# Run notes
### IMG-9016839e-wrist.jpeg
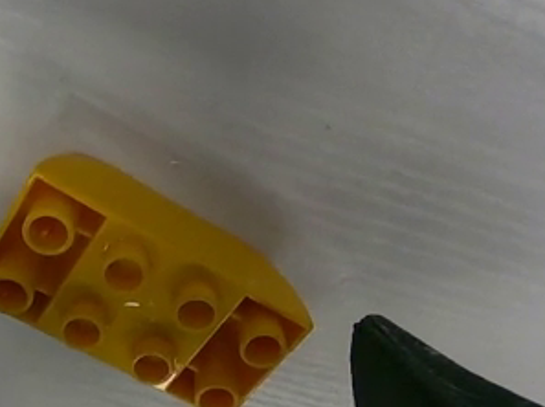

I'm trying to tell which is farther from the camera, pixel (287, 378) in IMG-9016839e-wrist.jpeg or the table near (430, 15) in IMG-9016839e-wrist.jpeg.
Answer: Pixel (287, 378) in IMG-9016839e-wrist.jpeg
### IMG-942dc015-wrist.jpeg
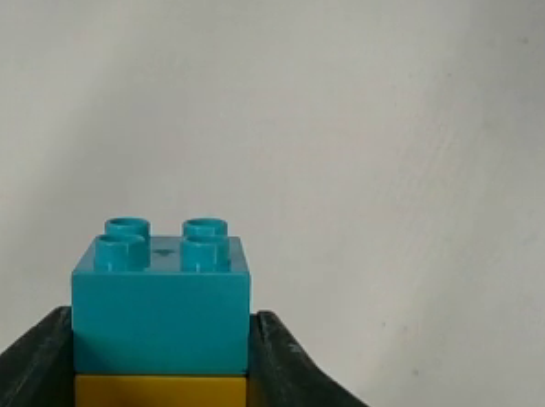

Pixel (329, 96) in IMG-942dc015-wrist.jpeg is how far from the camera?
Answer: 382 millimetres
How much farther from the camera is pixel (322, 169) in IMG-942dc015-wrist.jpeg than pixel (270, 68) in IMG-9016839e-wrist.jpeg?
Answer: 227 millimetres
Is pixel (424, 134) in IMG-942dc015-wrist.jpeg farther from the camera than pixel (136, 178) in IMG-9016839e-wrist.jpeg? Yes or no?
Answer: Yes
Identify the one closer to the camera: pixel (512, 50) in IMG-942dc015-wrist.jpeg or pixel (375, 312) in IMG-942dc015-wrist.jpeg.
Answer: Pixel (375, 312) in IMG-942dc015-wrist.jpeg
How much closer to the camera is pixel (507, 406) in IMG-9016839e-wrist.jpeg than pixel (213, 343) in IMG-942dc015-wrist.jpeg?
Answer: 27 millimetres
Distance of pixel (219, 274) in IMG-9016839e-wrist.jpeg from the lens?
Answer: 137 millimetres
